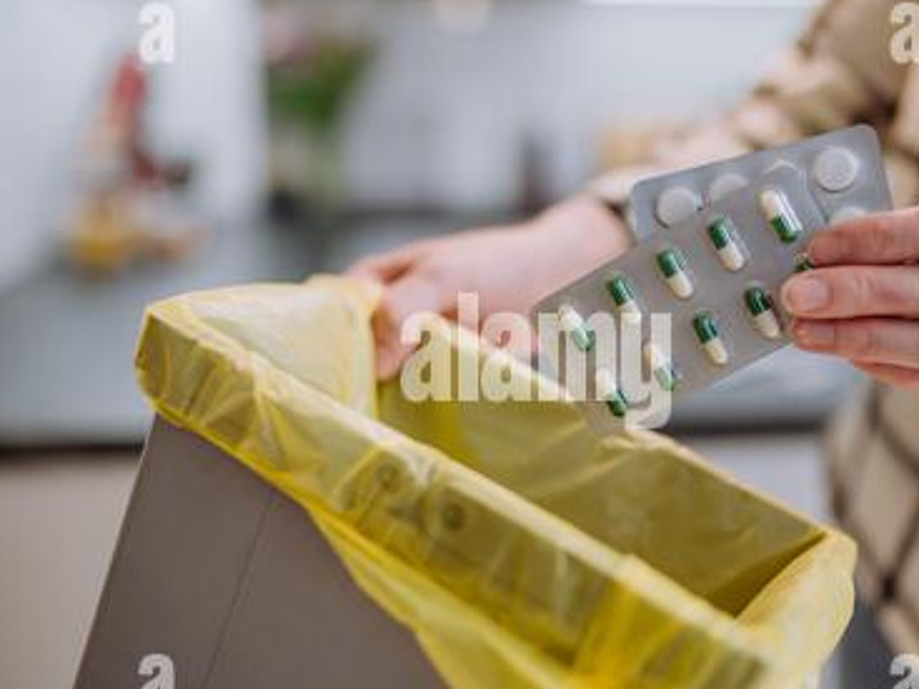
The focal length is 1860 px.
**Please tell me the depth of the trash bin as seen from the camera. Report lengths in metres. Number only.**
0.64

